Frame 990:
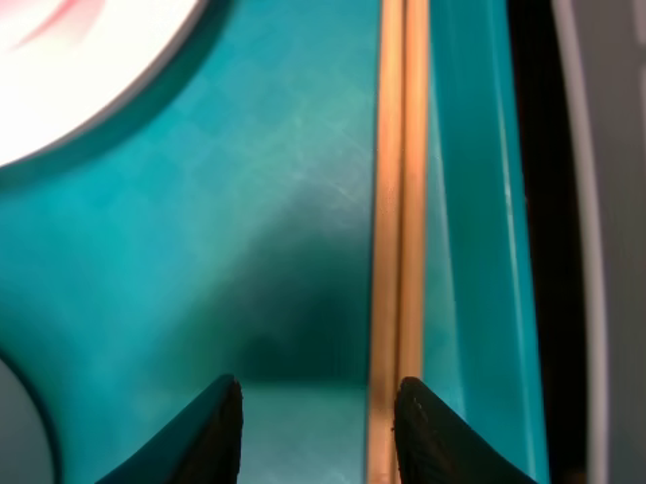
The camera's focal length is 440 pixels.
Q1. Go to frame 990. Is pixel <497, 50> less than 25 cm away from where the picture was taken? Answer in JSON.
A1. {"value": true}

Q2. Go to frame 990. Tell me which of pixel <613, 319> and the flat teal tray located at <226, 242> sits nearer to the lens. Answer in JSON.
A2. {"value": "pixel <613, 319>"}

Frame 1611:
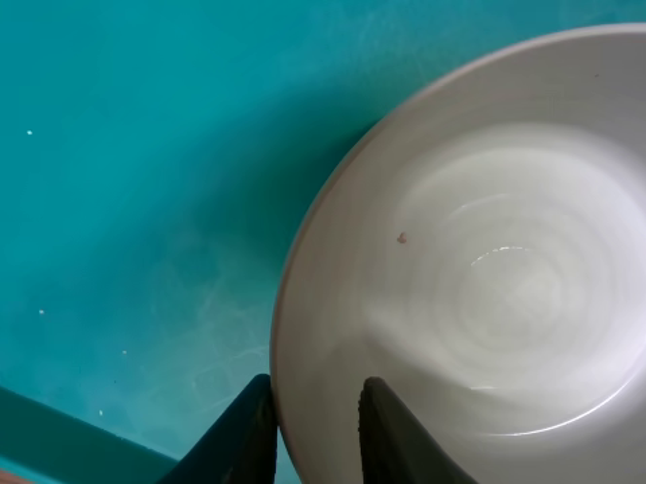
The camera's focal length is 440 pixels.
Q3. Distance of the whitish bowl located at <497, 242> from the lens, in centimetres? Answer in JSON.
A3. {"value_cm": 12.0}

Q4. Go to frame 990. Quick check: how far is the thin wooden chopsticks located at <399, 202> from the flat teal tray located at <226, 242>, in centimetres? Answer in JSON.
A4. {"value_cm": 5.1}

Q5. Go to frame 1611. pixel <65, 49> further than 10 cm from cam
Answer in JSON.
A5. {"value": true}

